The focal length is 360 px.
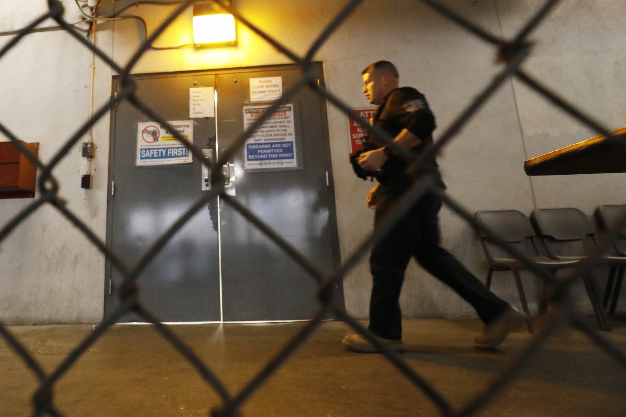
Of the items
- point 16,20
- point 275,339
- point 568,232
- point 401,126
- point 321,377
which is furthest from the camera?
point 16,20

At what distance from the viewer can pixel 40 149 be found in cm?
289

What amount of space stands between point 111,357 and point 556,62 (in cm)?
377

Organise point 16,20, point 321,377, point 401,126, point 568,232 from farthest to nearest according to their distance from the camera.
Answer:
point 16,20
point 568,232
point 401,126
point 321,377

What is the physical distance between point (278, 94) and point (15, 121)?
2.21 metres

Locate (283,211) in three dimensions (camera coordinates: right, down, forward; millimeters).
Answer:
(-233, 22, 2782)

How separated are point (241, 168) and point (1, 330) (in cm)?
241

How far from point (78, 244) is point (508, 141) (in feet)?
11.4

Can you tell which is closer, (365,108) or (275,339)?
(275,339)

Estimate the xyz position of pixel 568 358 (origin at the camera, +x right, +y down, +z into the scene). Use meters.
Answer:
(1.10, 0.64, 1.56)

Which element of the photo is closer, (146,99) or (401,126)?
(401,126)

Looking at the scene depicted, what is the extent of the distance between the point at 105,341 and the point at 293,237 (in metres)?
1.38

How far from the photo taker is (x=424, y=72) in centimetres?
299

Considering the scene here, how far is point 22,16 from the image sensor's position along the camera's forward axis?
3183 millimetres

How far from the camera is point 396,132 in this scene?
1.68 m

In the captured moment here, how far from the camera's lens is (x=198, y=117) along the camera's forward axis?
293 cm

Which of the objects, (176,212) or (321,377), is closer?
(321,377)

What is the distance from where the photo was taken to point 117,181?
2.84 meters

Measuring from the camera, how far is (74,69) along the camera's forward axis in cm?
303

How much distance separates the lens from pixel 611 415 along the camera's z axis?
1.01 m

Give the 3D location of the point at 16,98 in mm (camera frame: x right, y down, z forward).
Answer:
(-2527, -936, 3000)

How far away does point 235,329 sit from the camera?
7.84ft

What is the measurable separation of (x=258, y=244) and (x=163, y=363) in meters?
1.25
